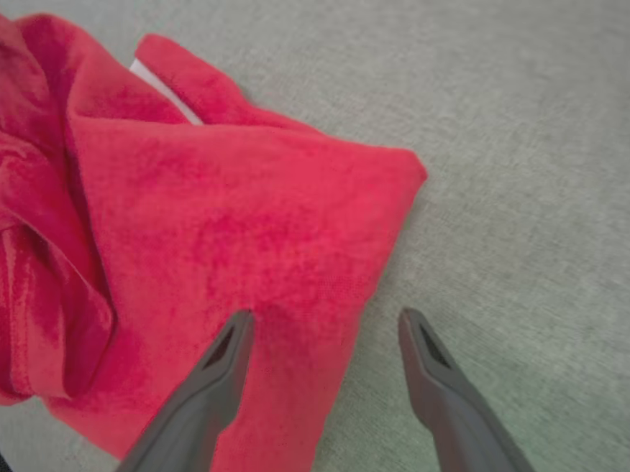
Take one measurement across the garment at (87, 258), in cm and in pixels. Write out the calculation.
Actual size ≈ 16.5 cm
Opposite edges: (22, 400), (185, 50)
Size in pixels = √((185 - 22)² + (400 - 50)²) = 386 px
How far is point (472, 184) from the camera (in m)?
0.153
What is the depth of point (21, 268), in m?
0.120
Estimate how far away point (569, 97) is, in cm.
15.9
